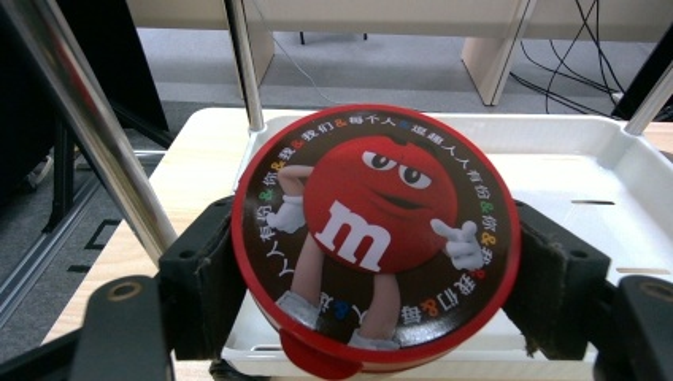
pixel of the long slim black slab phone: long slim black slab phone not found
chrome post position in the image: (102, 135)
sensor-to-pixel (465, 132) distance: 30.6 centimetres
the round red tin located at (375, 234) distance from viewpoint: 7.5 centimetres
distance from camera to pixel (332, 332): 6.5 centimetres
